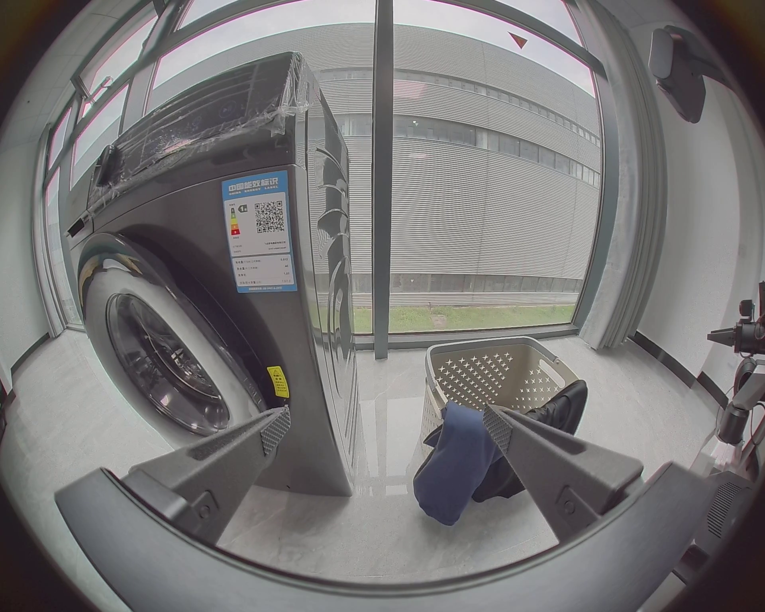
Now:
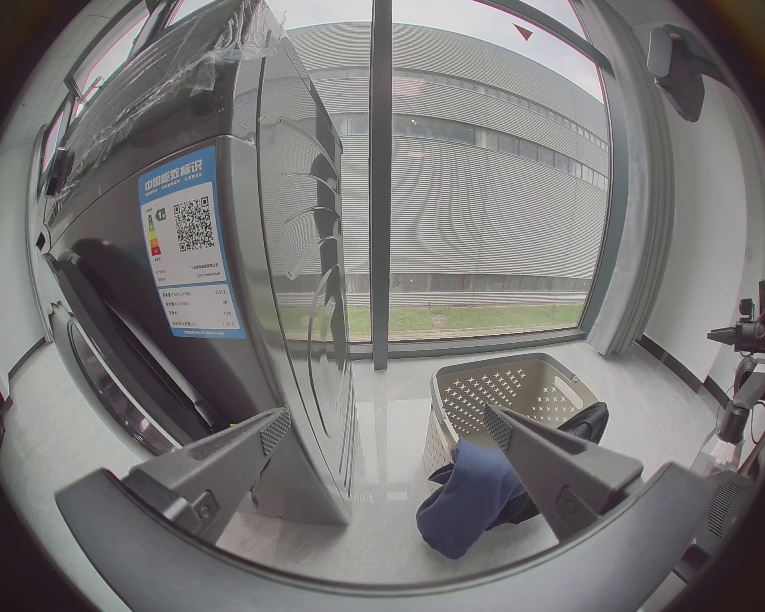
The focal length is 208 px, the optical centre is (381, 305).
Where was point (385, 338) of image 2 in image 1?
[385, 330]
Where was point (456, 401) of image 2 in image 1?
[448, 381]
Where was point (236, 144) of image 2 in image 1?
[297, 170]
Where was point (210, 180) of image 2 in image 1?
[284, 191]
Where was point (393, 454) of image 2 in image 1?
[392, 432]
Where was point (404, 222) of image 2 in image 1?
[406, 222]
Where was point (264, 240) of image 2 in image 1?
[310, 230]
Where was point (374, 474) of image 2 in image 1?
[375, 450]
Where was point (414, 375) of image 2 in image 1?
[413, 364]
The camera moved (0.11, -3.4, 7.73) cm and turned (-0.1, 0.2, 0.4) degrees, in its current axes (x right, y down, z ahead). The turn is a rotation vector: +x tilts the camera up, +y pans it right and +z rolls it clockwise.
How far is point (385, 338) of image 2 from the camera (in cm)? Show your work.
In image 1: (385, 330)
Lens distortion: small
Without the rotation = (385, 330) rotated by (0.1, -0.2, -0.4) degrees = (384, 330)
Disparity in y = 330 - 338 = -8 px, too small to triangulate
Depth ≈ 87.8 cm
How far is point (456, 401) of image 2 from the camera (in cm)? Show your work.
In image 1: (448, 381)
Lens distortion: too large to triangulate
Depth ≈ 50.8 cm
